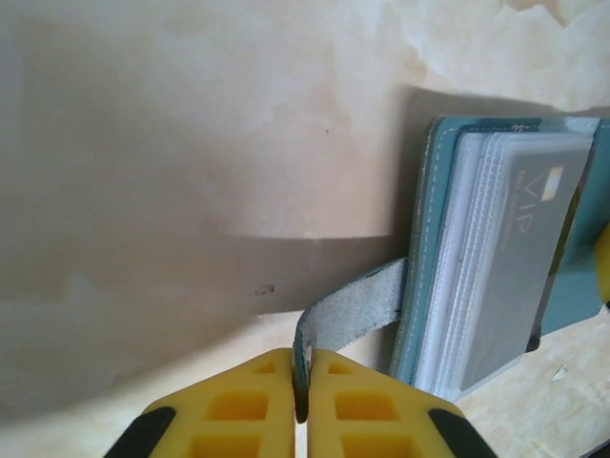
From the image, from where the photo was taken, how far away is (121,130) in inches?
2.92

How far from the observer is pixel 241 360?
10.6 cm

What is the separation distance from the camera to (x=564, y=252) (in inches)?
5.80

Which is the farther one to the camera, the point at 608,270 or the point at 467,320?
the point at 608,270

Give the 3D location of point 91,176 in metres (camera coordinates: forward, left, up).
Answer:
(0.074, 0.041, 0.011)

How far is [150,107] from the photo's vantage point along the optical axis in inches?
2.96

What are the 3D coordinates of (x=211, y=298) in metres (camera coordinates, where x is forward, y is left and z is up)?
(0.095, 0.022, -0.017)

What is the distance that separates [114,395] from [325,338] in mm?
55

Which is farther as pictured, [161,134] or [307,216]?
[307,216]

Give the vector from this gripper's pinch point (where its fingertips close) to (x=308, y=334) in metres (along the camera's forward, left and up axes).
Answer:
(0.001, -0.002, 0.008)

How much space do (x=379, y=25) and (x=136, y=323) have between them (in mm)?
94

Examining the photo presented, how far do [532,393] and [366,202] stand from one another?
0.607 feet

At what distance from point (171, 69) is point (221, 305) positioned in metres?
0.06

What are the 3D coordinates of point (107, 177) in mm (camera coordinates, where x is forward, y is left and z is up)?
(76, 39, 11)

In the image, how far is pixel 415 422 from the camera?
6.0 centimetres

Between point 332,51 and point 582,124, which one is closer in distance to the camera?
point 332,51

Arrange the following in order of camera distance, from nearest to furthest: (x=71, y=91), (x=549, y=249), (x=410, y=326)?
(x=71, y=91) < (x=410, y=326) < (x=549, y=249)

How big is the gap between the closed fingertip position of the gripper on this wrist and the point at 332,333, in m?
0.02

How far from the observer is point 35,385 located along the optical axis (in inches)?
3.21

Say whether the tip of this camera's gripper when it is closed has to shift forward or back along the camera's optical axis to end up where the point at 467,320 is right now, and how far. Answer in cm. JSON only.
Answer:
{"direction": "forward", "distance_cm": 2.5}

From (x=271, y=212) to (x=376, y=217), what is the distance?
3.5cm

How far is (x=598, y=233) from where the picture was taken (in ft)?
0.52

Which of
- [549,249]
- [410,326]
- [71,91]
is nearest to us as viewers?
[71,91]

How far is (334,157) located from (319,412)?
0.205 ft

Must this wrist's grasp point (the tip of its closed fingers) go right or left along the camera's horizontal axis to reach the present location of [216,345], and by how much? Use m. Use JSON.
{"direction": "left", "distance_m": 0.023}

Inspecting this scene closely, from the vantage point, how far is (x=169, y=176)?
8.1 cm

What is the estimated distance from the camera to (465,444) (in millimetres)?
55
